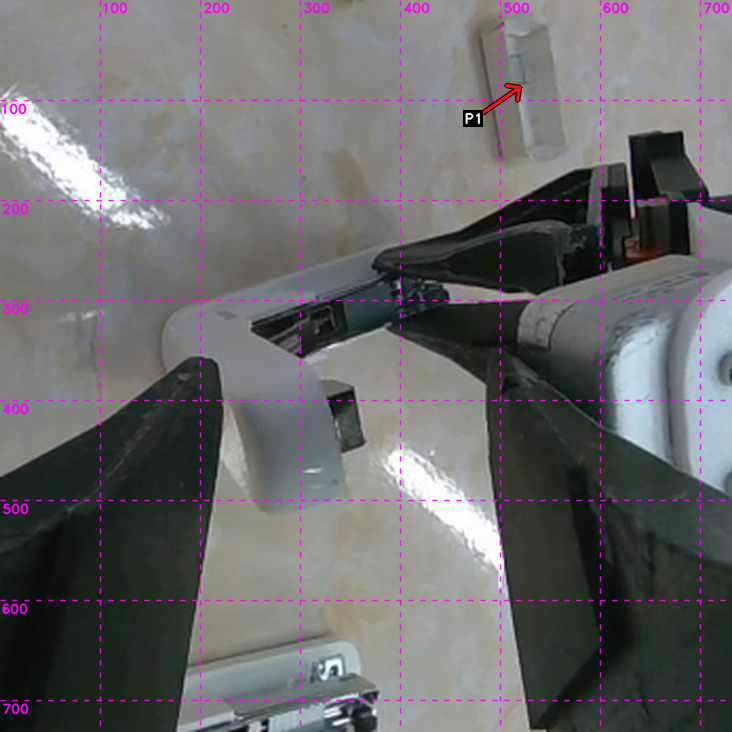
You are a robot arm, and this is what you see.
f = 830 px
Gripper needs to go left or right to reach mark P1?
right
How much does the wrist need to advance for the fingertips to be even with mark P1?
0.207 m
